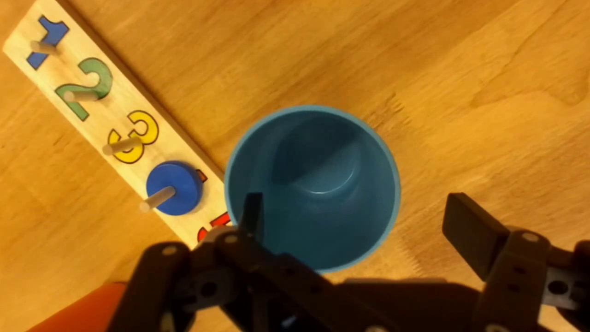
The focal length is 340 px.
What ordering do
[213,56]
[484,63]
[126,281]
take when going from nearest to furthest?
[484,63]
[213,56]
[126,281]

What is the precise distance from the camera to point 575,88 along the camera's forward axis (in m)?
0.202

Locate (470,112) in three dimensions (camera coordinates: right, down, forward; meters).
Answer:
(0.110, -0.035, 0.213)

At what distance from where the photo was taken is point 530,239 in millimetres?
115

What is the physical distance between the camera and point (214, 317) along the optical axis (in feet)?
0.896

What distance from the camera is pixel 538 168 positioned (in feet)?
0.706

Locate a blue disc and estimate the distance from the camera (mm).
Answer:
(175, 186), 237 mm

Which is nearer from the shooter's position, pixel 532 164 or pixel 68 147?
pixel 532 164

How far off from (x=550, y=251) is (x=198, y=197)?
0.650ft

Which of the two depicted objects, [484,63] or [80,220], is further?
[80,220]

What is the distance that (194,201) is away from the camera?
0.237m

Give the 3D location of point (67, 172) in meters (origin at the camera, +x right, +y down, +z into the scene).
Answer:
(-0.177, 0.003, 0.262)

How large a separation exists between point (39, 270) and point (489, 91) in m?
0.371

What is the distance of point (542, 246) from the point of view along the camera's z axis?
112mm

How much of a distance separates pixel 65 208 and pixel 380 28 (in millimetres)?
271

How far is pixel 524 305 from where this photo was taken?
0.077 metres

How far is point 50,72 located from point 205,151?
11.9 centimetres

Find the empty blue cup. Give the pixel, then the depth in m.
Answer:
[318, 184], 0.234 m

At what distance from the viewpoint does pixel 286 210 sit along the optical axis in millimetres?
214
